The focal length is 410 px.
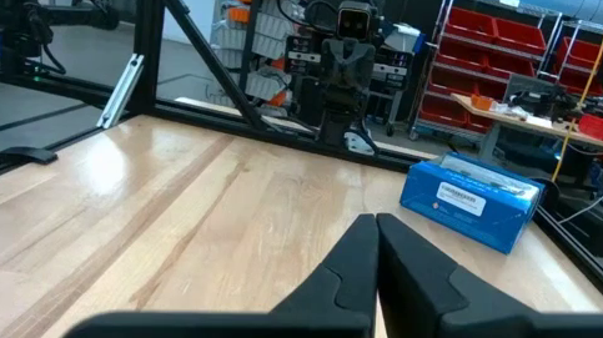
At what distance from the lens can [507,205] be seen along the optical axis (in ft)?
1.639

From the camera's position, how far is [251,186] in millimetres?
555

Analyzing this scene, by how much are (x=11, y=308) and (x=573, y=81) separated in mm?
4333

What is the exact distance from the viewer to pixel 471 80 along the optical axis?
11.728 feet

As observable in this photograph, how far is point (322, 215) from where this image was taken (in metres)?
0.516

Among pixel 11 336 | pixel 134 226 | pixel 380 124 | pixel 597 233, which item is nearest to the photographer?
pixel 11 336

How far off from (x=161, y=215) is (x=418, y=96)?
3.589 metres

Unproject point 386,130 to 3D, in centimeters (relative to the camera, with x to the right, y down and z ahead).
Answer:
(83.5, -38.0, 388.0)

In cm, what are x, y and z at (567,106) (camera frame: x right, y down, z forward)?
(166.4, -39.1, 238.0)

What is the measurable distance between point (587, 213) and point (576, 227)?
13.6 cm

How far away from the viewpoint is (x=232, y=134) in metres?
0.741

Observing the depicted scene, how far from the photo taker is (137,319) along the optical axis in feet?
0.120

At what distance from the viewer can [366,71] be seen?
54.3cm

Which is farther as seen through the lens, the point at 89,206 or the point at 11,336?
the point at 89,206

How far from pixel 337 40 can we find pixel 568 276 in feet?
1.418

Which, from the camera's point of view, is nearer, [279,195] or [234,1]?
[279,195]

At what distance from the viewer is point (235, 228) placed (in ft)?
1.471

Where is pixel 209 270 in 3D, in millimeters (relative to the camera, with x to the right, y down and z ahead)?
(-83, 91, 374)

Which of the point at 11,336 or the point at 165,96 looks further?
the point at 165,96

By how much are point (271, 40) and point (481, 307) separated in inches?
101.23

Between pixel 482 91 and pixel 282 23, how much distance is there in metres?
2.102

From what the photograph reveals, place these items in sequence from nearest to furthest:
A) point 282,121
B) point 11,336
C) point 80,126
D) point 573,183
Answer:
point 11,336, point 80,126, point 282,121, point 573,183

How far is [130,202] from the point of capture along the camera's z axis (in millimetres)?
456
